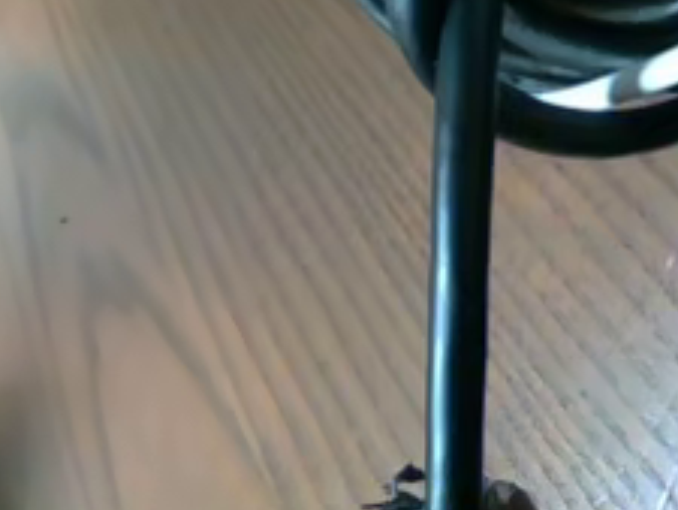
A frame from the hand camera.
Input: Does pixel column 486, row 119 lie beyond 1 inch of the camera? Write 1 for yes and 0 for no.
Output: 1
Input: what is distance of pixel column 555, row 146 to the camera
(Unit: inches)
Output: approx. 3.9 inches
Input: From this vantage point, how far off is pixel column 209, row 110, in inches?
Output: approx. 8.3 inches
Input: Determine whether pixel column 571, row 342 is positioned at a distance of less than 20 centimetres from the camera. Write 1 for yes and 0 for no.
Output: 1
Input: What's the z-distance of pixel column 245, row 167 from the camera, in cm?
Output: approx. 19.6 centimetres
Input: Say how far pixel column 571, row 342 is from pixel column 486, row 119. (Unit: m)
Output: approx. 0.051 metres
